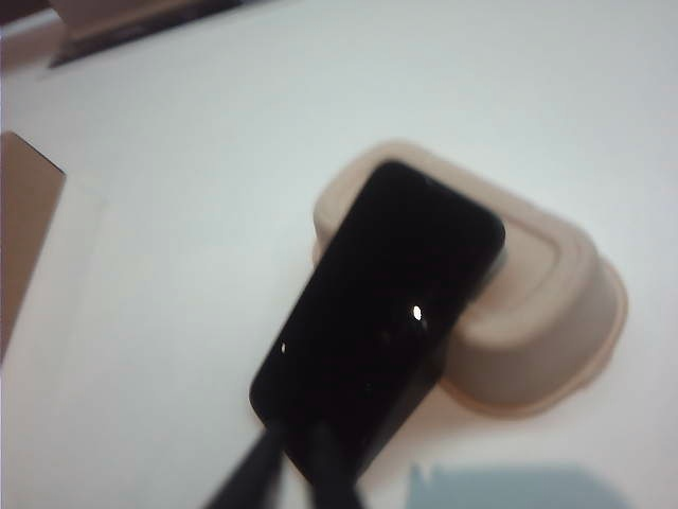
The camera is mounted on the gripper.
In this image, the phone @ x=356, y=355 sits on the gripper's right.
Ignoring sideways offset, the phone is ahead of the fingertips along the gripper's axis by 11 cm.
